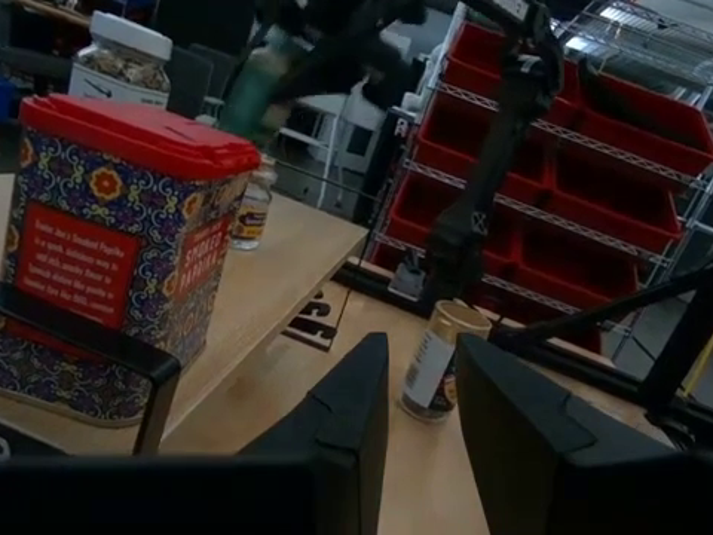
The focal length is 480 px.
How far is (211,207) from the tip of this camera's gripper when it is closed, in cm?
7.8

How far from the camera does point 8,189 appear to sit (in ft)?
0.91

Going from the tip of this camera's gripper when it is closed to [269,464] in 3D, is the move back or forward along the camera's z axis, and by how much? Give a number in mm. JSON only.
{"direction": "back", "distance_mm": 73}

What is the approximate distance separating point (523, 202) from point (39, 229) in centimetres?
204.3

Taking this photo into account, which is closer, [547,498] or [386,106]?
[547,498]

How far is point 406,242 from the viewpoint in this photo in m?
2.04

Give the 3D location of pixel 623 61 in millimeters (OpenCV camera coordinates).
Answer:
(1898, -1465, 3329)

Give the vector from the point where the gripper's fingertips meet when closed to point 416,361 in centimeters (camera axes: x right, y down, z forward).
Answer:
(4.5, 7.4, 37.0)

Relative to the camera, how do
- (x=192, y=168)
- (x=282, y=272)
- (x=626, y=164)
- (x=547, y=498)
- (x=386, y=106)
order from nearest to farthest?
(x=547, y=498), (x=192, y=168), (x=282, y=272), (x=386, y=106), (x=626, y=164)

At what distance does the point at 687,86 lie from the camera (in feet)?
10.82

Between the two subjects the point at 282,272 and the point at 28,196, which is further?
the point at 282,272

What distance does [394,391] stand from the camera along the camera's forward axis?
0.51 metres

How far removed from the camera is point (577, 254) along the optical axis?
2.09 m

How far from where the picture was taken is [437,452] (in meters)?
0.43

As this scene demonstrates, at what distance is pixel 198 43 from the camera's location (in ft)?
11.60

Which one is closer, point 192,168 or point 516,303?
point 192,168

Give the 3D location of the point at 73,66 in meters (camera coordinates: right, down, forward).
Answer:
(-0.170, -0.121, 0.296)

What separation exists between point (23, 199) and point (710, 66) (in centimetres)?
423.0

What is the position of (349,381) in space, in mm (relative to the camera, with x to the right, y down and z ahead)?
(-1, 19, 79)

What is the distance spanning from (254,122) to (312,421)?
1.320 ft

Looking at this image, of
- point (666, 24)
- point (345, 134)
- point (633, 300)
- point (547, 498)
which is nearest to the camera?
point (547, 498)

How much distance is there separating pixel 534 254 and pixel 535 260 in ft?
0.09

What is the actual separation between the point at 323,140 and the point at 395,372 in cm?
490.5

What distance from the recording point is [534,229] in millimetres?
2093

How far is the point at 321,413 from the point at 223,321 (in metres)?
0.17

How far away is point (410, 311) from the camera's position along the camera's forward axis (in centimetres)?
76.5

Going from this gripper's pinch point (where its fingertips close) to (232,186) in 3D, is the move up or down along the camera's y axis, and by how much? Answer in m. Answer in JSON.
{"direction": "up", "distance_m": 0.046}
